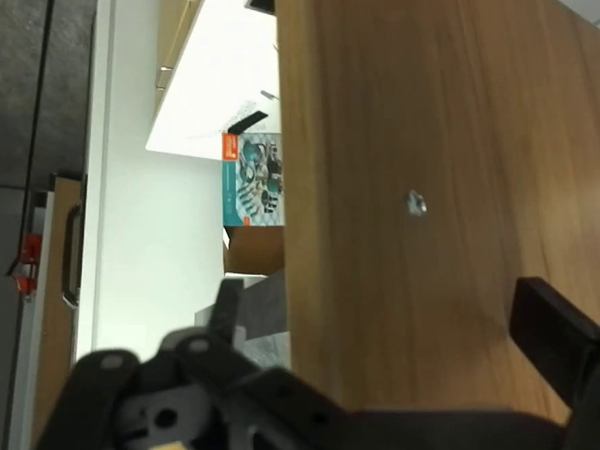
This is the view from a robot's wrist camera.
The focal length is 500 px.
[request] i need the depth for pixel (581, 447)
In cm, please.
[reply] 7.7 cm
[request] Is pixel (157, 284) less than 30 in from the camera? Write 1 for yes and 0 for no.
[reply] 0
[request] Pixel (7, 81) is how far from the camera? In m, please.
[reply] 2.763 m
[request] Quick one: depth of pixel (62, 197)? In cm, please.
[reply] 370.0 cm
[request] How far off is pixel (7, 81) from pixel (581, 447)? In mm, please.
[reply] 3287 mm
